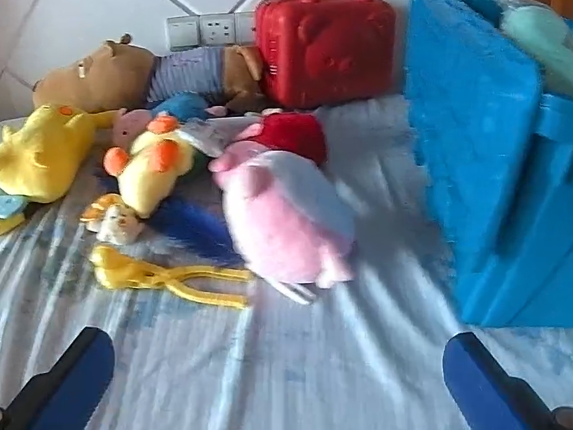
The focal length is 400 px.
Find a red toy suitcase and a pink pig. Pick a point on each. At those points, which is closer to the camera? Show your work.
Red toy suitcase: at (326, 45), depth ~ 71.9 cm
Pink pig: at (283, 221), depth ~ 39.3 cm
Compare the depths: 39.3 < 71.9
Closer: pink pig
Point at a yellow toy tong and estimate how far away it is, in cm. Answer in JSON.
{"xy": [172, 280], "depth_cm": 46.2}
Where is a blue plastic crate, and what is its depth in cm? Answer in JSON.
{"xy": [569, 227], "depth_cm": 28.7}
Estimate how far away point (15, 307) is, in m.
0.433
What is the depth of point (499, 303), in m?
0.377
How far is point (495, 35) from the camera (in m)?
0.279
